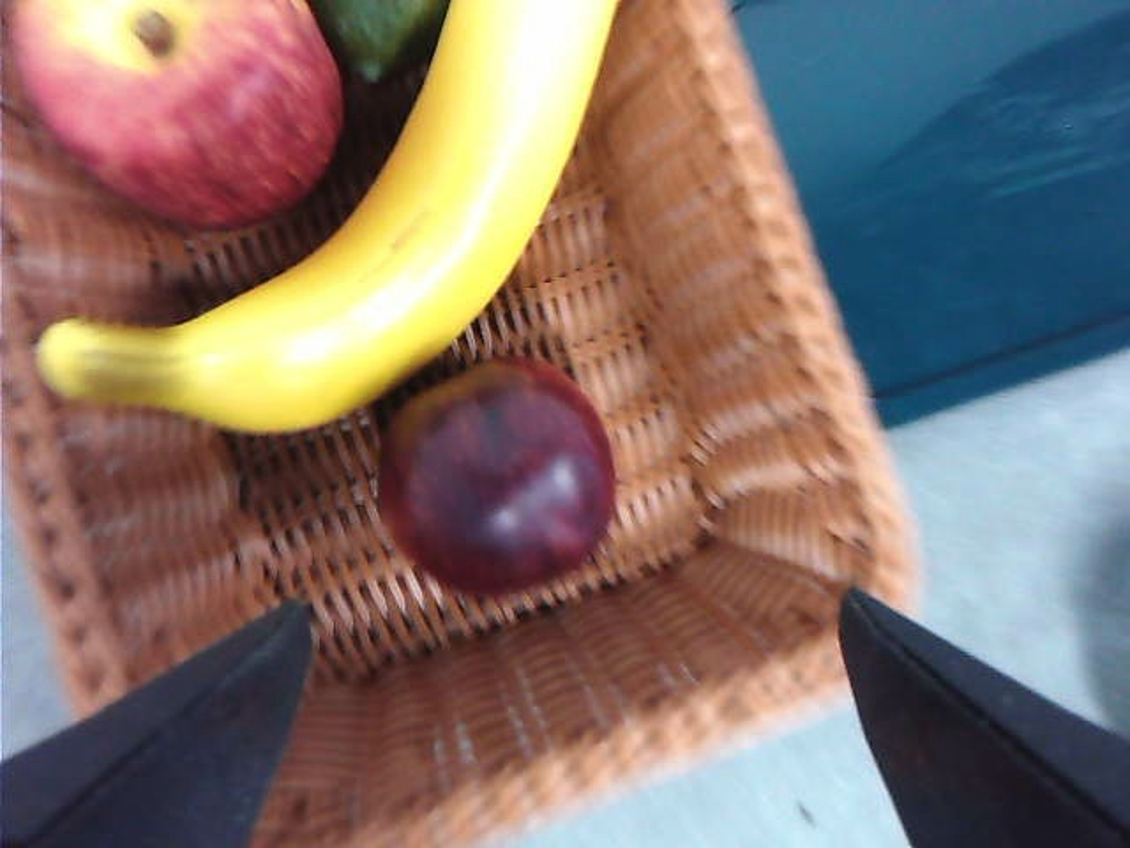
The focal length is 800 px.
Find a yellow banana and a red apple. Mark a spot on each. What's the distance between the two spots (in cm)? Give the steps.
Yellow banana: at (304, 348), depth ~ 19.1 cm
Red apple: at (198, 105), depth ~ 17.8 cm
Offset across the image ~ 5.6 cm
Depth offset = 19.1 - 17.8 = 1.3 cm
Straight-line distance = sqrt(offset across the image**2 + depth offset**2) = sqrt(5.6**2 + 1.3**2) = 5.7 cm
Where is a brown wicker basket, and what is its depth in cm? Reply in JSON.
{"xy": [461, 716], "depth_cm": 20.4}
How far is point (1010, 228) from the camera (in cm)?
28.1
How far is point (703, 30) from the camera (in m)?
0.210
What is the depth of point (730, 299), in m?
0.219
